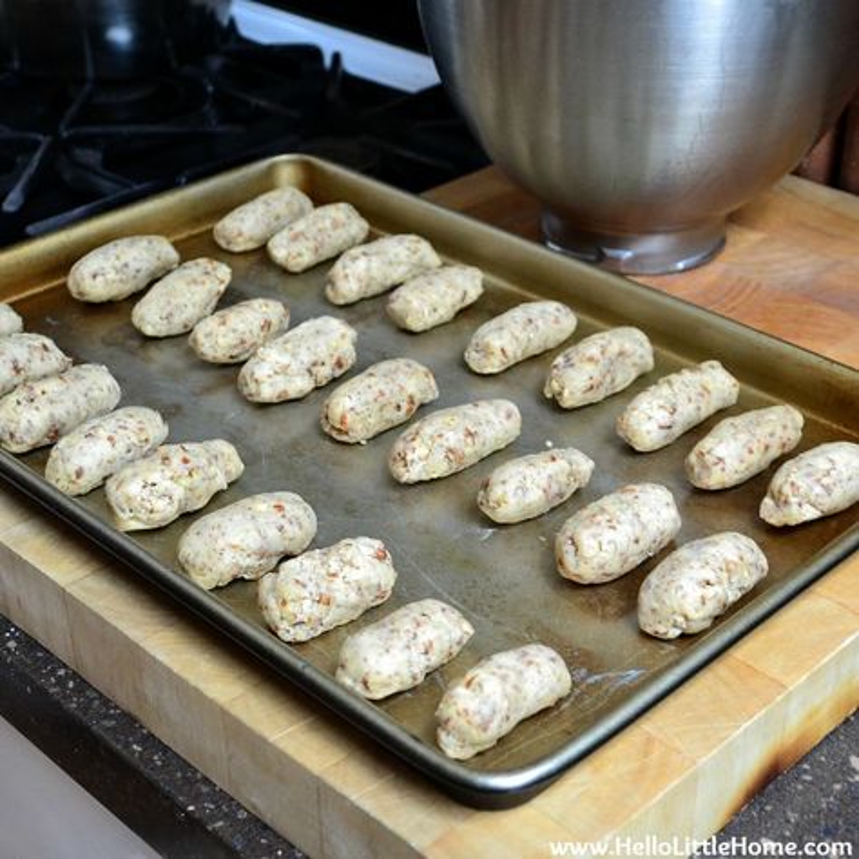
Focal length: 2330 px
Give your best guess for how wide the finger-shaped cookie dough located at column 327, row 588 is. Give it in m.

0.033 m

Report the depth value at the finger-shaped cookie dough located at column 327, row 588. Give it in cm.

95.9 cm

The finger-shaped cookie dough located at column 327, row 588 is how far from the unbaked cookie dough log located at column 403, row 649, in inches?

2.1 in

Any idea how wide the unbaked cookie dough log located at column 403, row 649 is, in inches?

1.1 in

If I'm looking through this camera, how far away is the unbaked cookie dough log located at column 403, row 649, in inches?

36.3 in

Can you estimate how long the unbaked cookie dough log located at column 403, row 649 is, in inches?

2.2 in

